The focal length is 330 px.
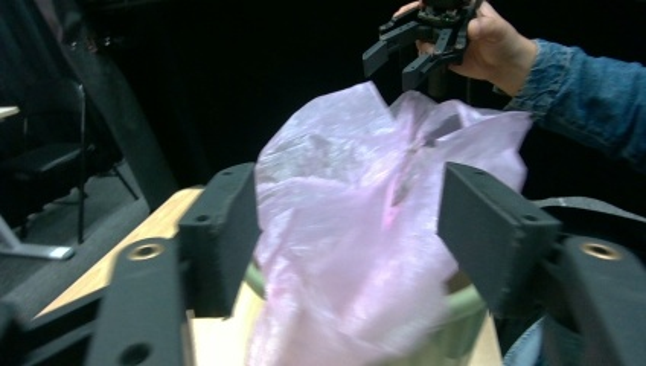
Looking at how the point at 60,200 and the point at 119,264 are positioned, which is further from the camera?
the point at 60,200

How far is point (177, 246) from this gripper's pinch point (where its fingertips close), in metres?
0.058

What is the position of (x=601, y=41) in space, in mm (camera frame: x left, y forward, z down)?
(-859, 1016, -437)

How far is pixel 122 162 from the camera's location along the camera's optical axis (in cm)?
222.6

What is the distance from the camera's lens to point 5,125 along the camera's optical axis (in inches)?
71.88

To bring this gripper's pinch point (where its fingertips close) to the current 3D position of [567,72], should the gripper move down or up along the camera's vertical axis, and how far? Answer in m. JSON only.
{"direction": "up", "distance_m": 0.143}

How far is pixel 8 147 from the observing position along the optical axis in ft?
6.078

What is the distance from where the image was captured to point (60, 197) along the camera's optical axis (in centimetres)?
208.8

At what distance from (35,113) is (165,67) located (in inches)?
42.85

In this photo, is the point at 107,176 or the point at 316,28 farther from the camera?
the point at 107,176

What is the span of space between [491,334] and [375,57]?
0.333m

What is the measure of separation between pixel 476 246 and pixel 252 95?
1.337m

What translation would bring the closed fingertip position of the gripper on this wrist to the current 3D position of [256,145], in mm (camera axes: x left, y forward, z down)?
(300, 1333, -172)

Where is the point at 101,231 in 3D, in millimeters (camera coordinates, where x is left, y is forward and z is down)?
(1221, 1807, 262)

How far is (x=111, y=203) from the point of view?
2052 mm

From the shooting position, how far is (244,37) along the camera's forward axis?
1217mm

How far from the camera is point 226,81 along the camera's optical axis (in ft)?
4.368

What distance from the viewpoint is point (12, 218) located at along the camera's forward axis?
188.9cm

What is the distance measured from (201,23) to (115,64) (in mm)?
406

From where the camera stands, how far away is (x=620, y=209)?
1.283 m

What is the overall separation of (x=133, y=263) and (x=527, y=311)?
0.089 meters

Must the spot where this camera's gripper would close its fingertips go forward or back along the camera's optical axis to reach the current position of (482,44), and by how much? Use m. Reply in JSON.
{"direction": "forward", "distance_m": 0.271}

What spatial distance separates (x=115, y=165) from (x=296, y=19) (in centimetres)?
161.6

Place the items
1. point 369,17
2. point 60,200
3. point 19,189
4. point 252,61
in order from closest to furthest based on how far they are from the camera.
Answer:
1. point 369,17
2. point 252,61
3. point 19,189
4. point 60,200

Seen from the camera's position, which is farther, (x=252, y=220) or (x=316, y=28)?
(x=316, y=28)

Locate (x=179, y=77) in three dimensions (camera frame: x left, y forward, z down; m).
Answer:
(0.605, 1.380, -0.446)

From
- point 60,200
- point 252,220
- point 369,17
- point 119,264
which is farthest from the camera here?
point 60,200
